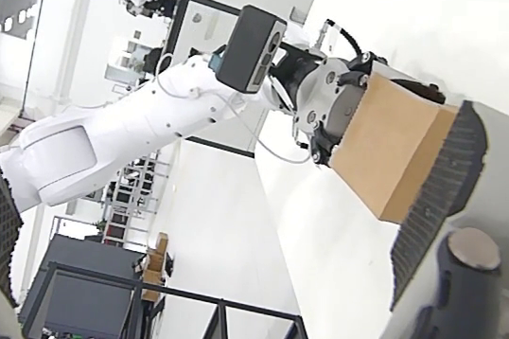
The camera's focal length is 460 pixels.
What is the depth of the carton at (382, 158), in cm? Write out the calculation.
Real size ≈ 8.0 cm
Edge pixels: (362, 202), (414, 93)
Size in the image = √((414 − 362)² + (202 − 93)²) = 121 px
Depth = focal length × real size ÷ size in the image = 460 × 8.0 ÷ 121 = 30.4 cm
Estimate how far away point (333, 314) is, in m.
0.463
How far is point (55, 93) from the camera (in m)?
6.389
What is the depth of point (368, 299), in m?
0.412
